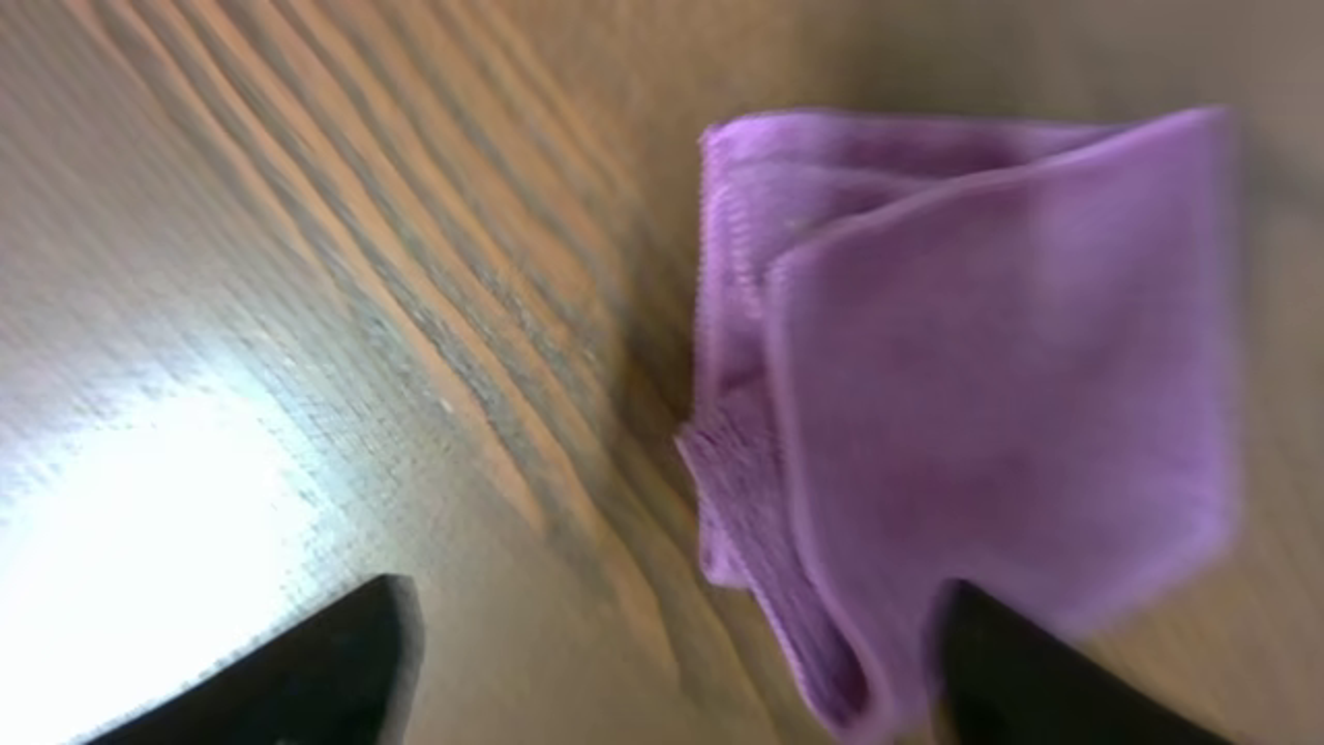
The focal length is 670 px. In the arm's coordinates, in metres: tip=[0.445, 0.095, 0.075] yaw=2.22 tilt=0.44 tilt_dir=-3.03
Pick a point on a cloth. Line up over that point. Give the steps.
Cloth: at (963, 421)
Going straight down, the gripper lands at: (583, 470)
Offset right in the picture ≈ 0.094 m
Offset up in the picture ≈ 0.016 m
Picture right, in the arm's axes = (cos(yaw), sin(yaw)) = (cos(2.22), sin(2.22)) = (-0.605, 0.797)
Picture up, in the arm's axes = (-sin(yaw), cos(yaw)) = (-0.797, -0.605)
Move = offset right × picture right + offset up × picture up = 0.094 × (-0.605, 0.797) + 0.016 × (-0.797, -0.605) = (-0.070, 0.065) m
Target = tip + move = (0.445, 0.095) + (-0.070, 0.065) = (0.375, 0.160) m
Distance to move = √((-0.070)² + 0.065²) = 0.096 m
Lined up before moving (within 0.02 m)? 0.096 ≥ 0.02, so no
